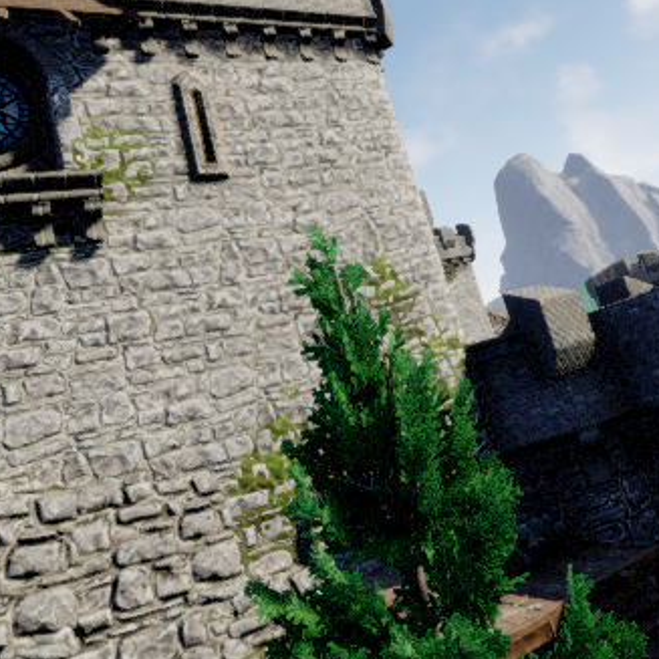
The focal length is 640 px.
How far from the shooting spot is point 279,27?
15680mm

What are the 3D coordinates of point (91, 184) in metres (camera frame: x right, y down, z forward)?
(-4.62, -2.94, 12.89)

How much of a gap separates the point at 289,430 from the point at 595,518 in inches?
299

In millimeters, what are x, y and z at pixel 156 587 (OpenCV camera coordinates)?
(-2796, 4127, 12034)

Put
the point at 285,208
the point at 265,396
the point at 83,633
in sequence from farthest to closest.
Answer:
1. the point at 285,208
2. the point at 265,396
3. the point at 83,633

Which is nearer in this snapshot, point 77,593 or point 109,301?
point 77,593

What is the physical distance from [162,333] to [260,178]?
421 centimetres

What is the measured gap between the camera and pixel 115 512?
12184 millimetres

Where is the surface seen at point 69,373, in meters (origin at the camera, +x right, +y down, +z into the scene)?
(-4.63, 0.66, 12.54)

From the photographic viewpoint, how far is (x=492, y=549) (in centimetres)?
533

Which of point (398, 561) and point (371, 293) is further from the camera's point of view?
point (371, 293)

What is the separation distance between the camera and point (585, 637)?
524cm

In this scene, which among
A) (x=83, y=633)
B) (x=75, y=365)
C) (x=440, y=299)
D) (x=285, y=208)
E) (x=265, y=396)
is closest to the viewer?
(x=83, y=633)

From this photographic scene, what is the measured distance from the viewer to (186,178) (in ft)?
46.5

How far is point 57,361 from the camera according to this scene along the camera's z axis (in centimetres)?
1251

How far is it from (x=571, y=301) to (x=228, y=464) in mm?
8603

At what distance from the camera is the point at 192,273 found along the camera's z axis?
1378cm

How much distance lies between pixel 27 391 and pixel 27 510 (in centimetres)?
198

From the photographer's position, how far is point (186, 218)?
45.9 feet

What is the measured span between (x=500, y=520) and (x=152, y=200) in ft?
35.2

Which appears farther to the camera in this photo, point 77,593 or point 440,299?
point 440,299

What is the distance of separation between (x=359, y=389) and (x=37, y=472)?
8.07 metres

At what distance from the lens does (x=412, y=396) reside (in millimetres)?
5578
